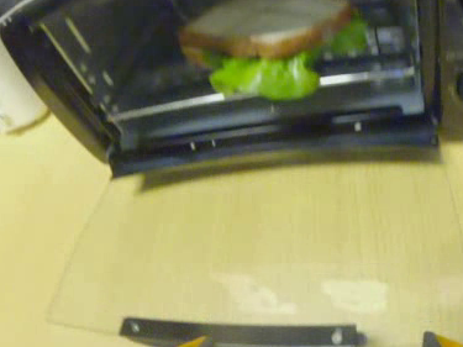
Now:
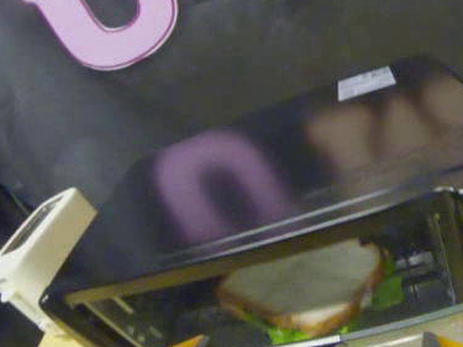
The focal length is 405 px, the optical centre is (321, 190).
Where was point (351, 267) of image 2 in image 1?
[316, 6]
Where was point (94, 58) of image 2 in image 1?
out of view
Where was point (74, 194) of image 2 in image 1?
out of view
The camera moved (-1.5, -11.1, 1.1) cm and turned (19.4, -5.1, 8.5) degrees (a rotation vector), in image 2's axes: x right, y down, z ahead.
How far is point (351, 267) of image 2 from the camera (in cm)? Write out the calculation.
Match in image 1: (316, 6)
Lens distortion: too large to triangulate
Depth ≈ 28.0 cm
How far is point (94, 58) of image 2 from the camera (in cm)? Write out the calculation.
Match in image 1: out of view, so can't triangulate
Depth ≈ 61.9 cm
